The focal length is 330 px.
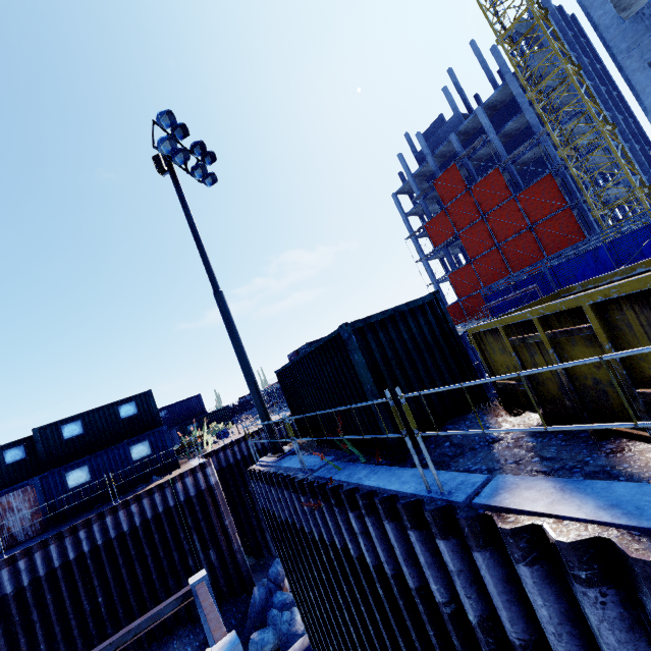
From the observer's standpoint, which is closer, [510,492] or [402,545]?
[510,492]

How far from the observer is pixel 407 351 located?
20.9 feet

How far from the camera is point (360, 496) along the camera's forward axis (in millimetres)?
5041

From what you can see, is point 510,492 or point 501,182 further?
point 501,182

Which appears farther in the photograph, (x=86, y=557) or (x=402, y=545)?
(x=86, y=557)

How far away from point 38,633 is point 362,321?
59.6 ft

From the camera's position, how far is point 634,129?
37356 millimetres

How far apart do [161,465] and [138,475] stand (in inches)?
46.4

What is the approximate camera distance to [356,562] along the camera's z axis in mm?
5760

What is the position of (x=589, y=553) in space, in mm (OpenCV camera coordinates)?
(2041, 1766, 2514)

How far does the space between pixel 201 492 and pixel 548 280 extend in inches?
750

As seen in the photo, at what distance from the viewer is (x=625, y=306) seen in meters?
2.87

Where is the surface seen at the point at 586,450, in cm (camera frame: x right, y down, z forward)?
(295, 142, 368)

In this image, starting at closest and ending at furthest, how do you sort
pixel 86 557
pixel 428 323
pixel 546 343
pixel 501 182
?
pixel 546 343 < pixel 428 323 < pixel 86 557 < pixel 501 182

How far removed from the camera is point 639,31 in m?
11.9

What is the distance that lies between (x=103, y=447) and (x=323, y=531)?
61.0ft

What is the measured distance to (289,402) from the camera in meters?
10.9

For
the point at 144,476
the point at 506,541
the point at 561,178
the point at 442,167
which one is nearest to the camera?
the point at 506,541

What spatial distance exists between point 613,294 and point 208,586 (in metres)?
14.9

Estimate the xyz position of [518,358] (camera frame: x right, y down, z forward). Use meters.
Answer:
(2.76, 0.47, 4.67)

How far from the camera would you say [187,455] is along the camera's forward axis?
22.1m

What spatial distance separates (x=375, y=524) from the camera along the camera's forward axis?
4969 mm

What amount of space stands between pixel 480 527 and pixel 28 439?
26.0 metres
